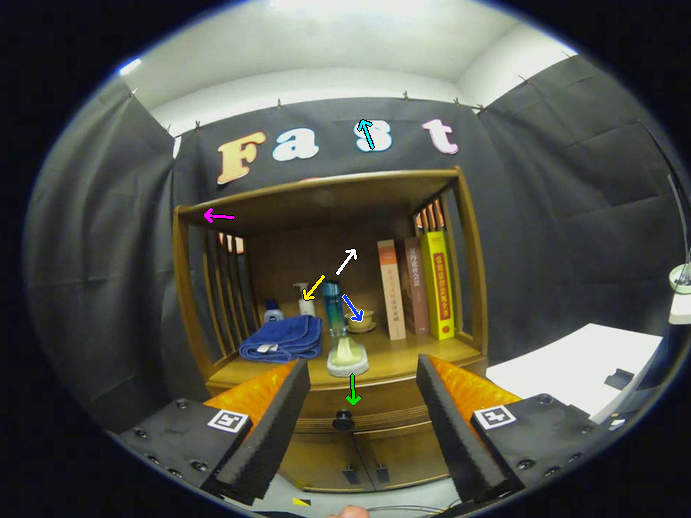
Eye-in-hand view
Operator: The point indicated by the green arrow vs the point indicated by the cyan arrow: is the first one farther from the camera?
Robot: No
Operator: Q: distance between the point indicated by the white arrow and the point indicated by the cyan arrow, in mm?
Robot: Approx. 1036 mm
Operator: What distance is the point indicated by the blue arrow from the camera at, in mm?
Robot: Approx. 705 mm
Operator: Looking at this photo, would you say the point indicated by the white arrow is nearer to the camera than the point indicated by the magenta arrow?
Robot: No
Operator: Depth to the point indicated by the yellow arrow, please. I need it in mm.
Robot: Approx. 762 mm
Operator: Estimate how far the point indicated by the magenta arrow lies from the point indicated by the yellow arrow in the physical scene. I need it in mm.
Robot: Approx. 438 mm
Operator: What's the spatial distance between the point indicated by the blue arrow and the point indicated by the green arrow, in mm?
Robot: Approx. 354 mm
